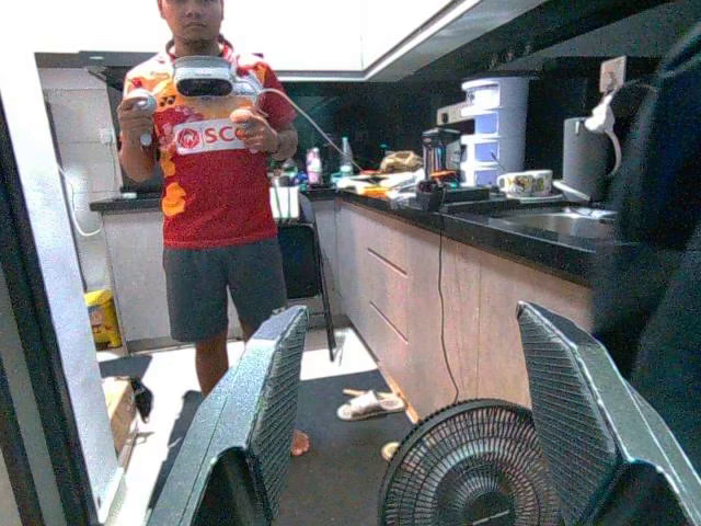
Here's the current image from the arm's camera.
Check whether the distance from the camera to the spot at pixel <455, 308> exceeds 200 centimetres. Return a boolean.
False
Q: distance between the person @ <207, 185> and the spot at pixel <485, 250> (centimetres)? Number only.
74.9
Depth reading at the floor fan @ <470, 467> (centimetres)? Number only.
66.5
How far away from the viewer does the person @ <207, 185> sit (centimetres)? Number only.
121.2
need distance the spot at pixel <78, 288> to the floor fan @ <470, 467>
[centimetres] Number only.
101.7
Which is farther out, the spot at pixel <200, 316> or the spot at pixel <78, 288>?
spot at pixel <200, 316>
